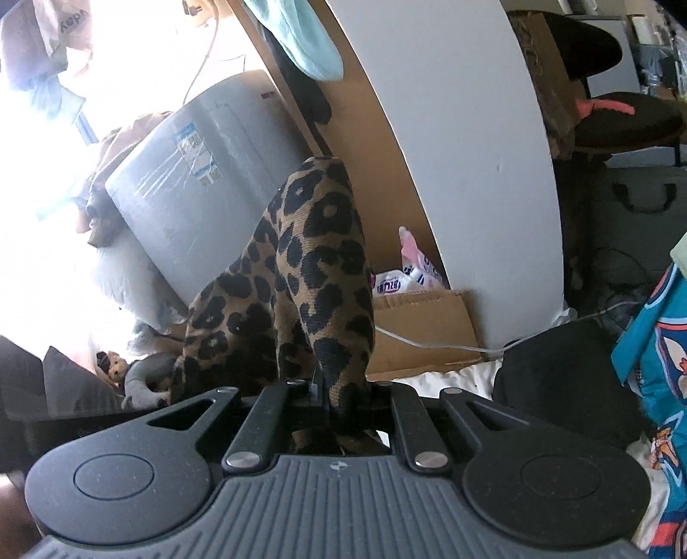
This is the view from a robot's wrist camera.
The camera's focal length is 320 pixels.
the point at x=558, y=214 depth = 45.0 cm
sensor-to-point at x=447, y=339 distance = 63.9 cm
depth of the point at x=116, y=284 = 81.1 cm
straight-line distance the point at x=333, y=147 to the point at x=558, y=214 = 54.8 cm
